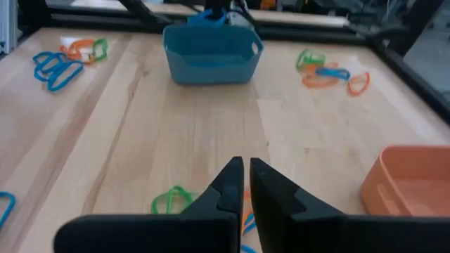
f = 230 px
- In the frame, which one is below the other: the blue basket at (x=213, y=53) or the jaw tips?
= the jaw tips
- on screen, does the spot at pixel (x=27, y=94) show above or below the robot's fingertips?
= above
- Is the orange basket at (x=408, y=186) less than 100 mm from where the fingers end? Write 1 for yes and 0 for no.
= 0
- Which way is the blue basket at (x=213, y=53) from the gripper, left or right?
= left
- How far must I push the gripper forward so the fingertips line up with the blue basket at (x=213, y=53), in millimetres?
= 350
